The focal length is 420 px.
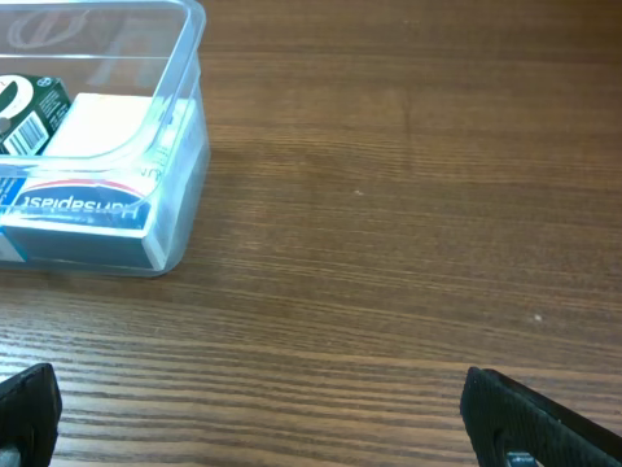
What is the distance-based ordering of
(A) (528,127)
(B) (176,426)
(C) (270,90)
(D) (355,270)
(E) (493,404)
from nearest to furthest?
(E) (493,404) < (B) (176,426) < (D) (355,270) < (A) (528,127) < (C) (270,90)

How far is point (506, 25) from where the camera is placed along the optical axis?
39.7 cm

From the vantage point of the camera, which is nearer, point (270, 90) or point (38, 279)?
point (38, 279)

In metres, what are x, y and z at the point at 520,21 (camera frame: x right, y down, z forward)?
(0.191, -0.195, 0.402)

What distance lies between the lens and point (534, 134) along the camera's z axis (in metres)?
0.31

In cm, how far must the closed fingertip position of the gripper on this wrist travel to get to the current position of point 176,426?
11.9

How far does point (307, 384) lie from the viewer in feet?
0.66

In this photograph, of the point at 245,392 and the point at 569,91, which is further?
the point at 569,91

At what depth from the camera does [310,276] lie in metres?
0.23

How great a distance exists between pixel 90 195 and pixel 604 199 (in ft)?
0.98

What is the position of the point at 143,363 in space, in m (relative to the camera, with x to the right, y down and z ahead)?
(-0.084, 0.065, 0.203)

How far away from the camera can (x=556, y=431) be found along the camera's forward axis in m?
0.07

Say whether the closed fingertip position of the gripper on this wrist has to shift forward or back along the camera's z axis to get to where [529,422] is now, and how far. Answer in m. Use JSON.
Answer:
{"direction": "back", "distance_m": 0.017}

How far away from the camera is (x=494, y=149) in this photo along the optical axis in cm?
29.8

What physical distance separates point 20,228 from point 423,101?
28.3 centimetres

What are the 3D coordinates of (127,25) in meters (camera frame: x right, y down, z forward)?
(-0.105, -0.119, 0.230)

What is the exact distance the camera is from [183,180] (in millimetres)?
243

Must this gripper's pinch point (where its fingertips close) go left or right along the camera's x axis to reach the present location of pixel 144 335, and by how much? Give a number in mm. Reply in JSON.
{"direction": "left", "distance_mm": 78}

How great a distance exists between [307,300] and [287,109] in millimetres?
163

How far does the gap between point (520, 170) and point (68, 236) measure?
10.85 inches

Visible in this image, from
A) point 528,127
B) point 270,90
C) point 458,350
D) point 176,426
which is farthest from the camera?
point 270,90

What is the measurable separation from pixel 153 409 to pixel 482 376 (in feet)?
0.51

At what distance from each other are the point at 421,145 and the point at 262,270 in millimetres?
146

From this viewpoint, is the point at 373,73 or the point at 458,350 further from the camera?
the point at 373,73

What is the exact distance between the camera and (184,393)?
0.20m

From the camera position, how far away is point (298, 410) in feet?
0.64

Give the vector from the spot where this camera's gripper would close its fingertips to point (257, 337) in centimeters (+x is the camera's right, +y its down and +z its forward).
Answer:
(-1.9, 1.9, 11.9)
